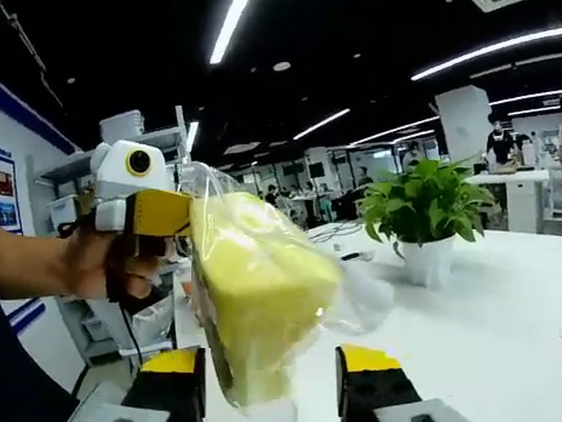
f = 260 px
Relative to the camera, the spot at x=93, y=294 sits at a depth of 0.2 meters.
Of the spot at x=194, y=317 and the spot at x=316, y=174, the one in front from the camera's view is the spot at x=194, y=317.
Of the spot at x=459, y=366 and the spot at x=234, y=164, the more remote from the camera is the spot at x=234, y=164.
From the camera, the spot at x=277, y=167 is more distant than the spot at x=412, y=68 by 2.8 meters.
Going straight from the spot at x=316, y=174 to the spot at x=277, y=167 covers 1.0 meters.
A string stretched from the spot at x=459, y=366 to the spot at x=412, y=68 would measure 4.5 meters.
